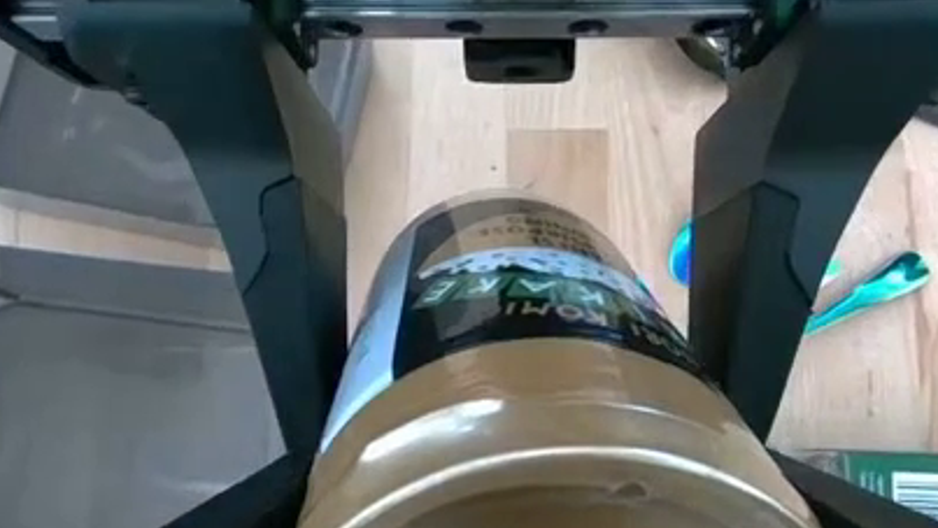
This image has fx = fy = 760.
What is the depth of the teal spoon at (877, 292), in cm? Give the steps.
Real size ≈ 5.7 cm
Edges: (818, 332), (924, 261)
Size in pixels = √((924 − 818)² + (332 − 261)²) = 128 px
Depth = focal length × real size ÷ size in pixels = 760 × 5.7 ÷ 128 = 33.8 cm
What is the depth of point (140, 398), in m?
0.34
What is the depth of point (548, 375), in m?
0.07
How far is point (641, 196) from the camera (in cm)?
35.4
